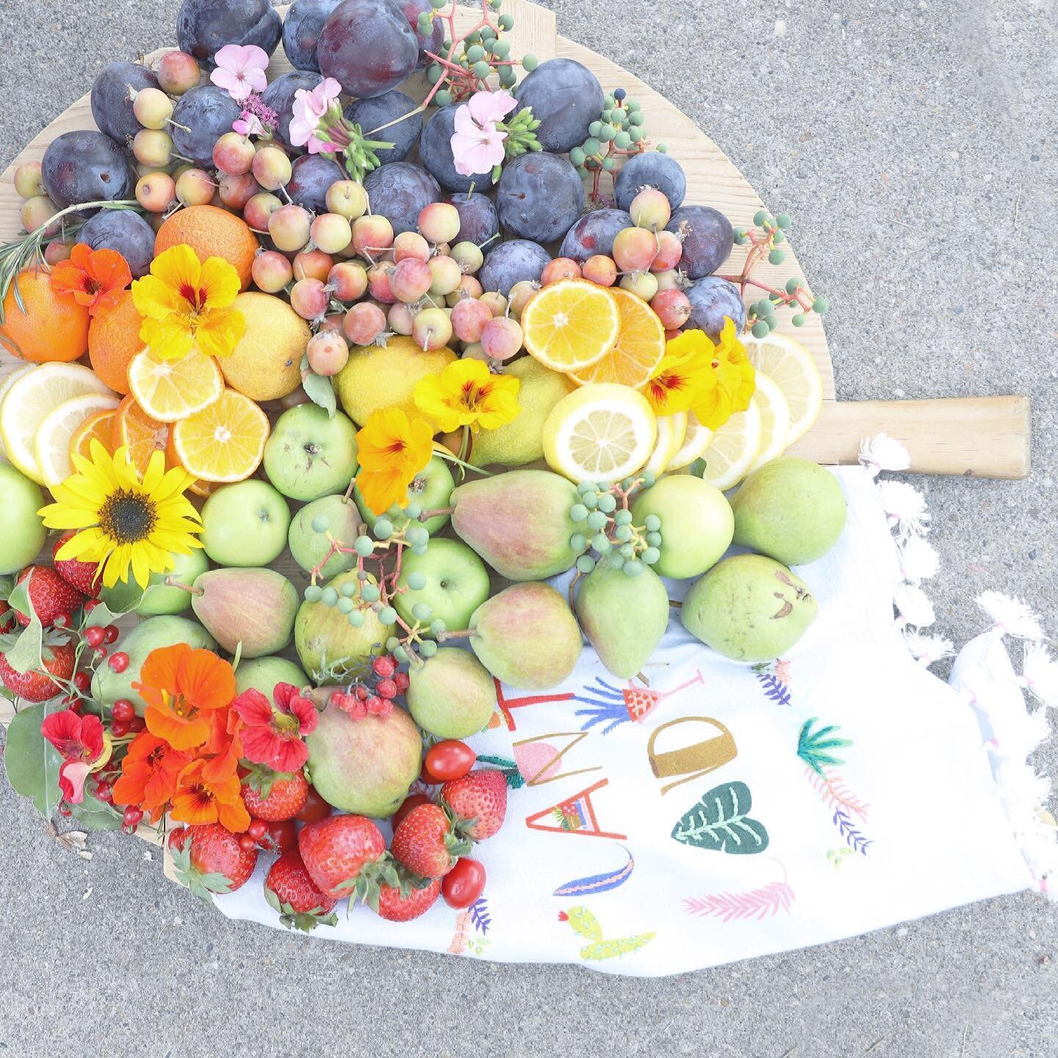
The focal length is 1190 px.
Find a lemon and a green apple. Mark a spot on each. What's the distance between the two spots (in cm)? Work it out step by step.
Lemon: pixel (600, 433), depth ≈ 67.0 cm
Green apple: pixel (687, 524), depth ≈ 67.9 cm
Gap in the image plane ≈ 7.1 cm
Depth gap = 67.9 − 67.0 = 0.9 cm
Straight-line distance = √(gap in the image plane² + depth gap²) = √(7.1² + 0.9²) = 7.2 cm
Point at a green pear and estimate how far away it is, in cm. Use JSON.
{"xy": [749, 608], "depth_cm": 69.3}
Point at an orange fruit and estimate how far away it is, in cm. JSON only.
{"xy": [211, 237], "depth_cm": 67.5}
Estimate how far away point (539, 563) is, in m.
0.69
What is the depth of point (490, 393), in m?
0.66
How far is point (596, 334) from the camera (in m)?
0.67
